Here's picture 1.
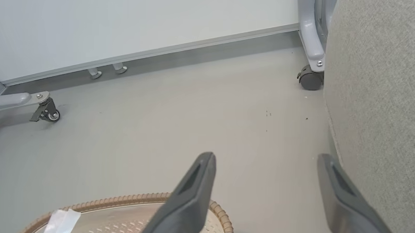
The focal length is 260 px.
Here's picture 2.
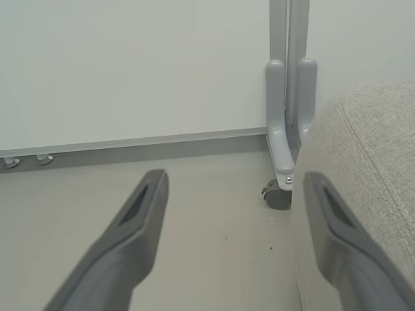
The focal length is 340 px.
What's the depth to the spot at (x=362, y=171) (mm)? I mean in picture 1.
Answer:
It's about 213 mm away.
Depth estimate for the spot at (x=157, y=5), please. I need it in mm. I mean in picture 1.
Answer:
I'd say 694 mm.
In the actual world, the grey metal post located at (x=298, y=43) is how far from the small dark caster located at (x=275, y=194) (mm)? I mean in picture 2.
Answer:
About 301 mm.
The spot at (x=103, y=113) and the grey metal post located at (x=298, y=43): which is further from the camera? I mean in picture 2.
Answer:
I think the spot at (x=103, y=113).
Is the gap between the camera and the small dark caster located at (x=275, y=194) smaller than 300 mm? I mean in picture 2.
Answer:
no
